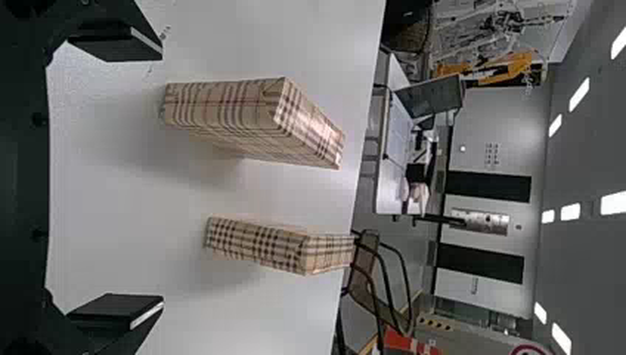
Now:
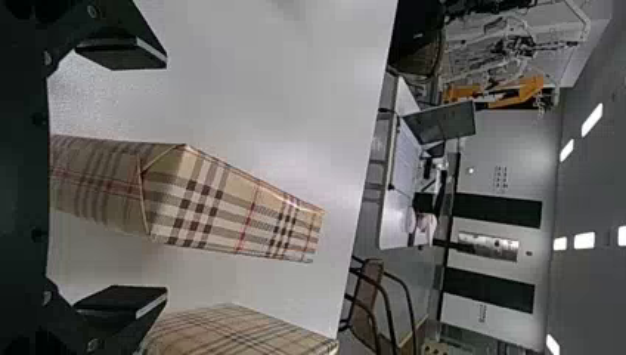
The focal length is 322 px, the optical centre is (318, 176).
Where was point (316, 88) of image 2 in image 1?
[325, 60]
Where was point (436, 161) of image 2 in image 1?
[426, 134]
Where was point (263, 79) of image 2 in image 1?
[288, 52]
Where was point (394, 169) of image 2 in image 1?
[388, 140]
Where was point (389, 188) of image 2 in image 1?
[383, 158]
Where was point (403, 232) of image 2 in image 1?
[397, 201]
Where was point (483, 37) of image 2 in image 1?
[472, 14]
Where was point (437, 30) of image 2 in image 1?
[426, 8]
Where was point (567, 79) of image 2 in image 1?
[556, 54]
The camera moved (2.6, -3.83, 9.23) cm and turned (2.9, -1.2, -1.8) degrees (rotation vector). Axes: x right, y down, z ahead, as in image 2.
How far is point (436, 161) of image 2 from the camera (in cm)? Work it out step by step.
Match in image 1: (426, 134)
Lens distortion: small
Without the rotation = (426, 134) rotated by (-2.9, 1.2, 1.8) degrees = (434, 154)
Disparity in y = 154 - 161 = -7 px, too small to triangulate
Estimated depth ≈ 138.3 cm
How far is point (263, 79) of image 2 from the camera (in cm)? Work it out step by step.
Match in image 1: (288, 52)
Lens distortion: small
Without the rotation = (288, 52) rotated by (-2.9, 1.2, 1.8) degrees = (299, 70)
Disparity in x = 299 - 263 = 36 px
Pixels from centre = 299 - 318 = -19 px
Depth = (focal length · move right - pixels from centre · move ahead) / disparity = (322 · 2.6 - (-19) · 9.23) / 36 = (837.2 - (-175.37)) / 36 = 1012.57 / 36 = 28.1 cm
